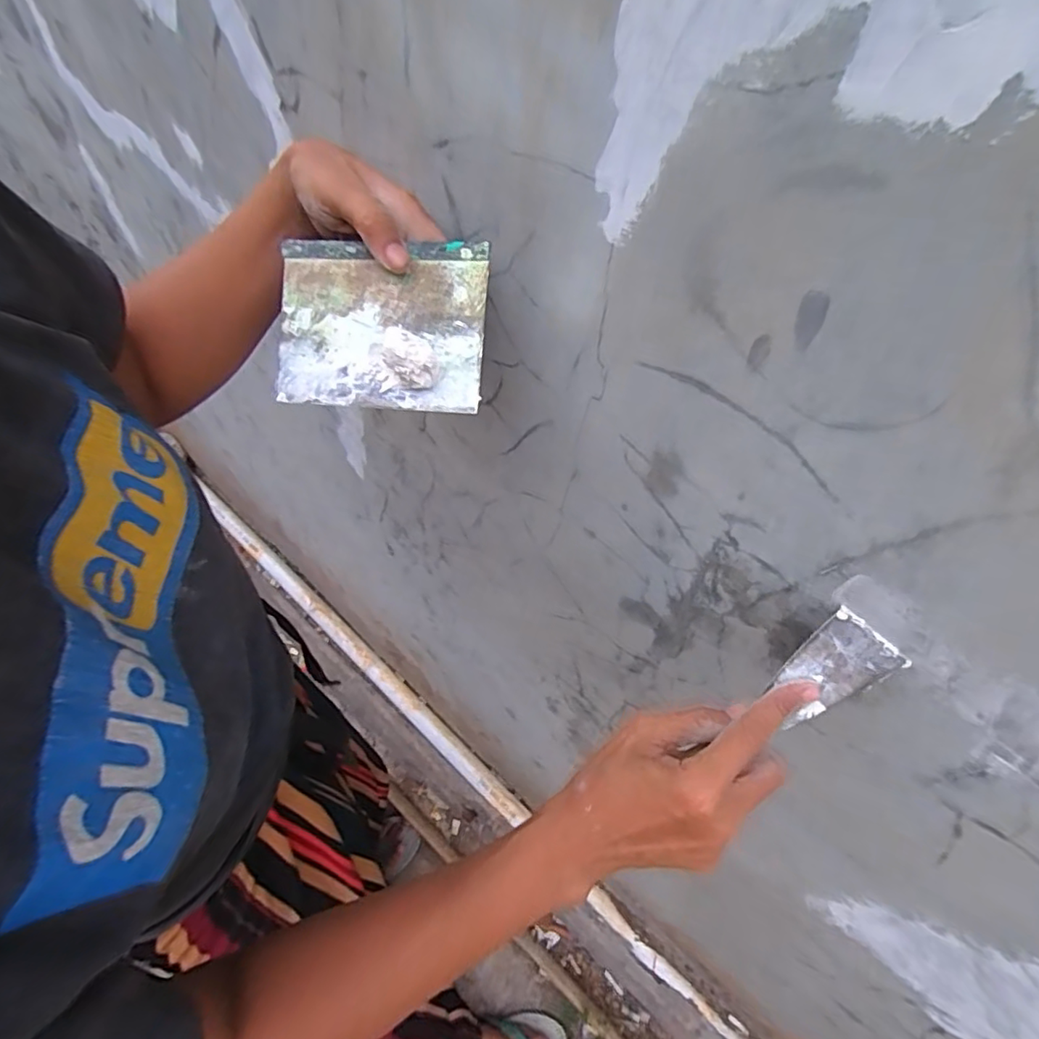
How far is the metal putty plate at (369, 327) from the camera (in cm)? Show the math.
Endpoints: (280, 327), (484, 327)
Physical size ~ 11.0 cm
Size in the image = 484 - 280 = 204 px
Focal length ~ 570 px
Depth = focal length * physical size / size in the image = 570 * 11.0 / 204 = 30.7 cm
